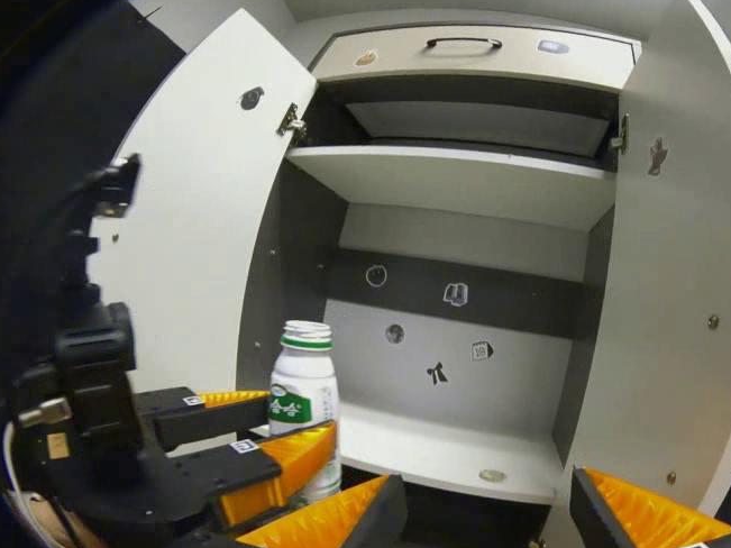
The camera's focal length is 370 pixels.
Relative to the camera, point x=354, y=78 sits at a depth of 50cm.
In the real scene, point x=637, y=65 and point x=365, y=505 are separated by 52cm, point to point.
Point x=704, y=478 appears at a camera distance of 8cm.
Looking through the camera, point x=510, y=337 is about 58cm away.
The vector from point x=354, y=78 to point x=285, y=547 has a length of 60cm.
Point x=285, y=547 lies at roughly 8cm from the camera.
